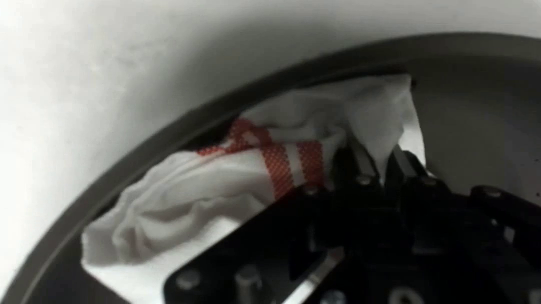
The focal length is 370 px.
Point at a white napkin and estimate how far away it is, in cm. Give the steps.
Pixel: (214, 184)
Edge pixels: (86, 269), (410, 96)
Apparent span = √((410 - 86)² + (269 - 96)²) = 367 px
Actual span ≈ 15.5 cm
Depth = focal length × actual span / apparent span = 370 × 15.5 / 367 = 15.6 cm
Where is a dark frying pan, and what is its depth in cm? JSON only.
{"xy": [518, 97], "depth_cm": 16.3}
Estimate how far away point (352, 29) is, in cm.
15.6
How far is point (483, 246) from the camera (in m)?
0.090
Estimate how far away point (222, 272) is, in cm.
8.7
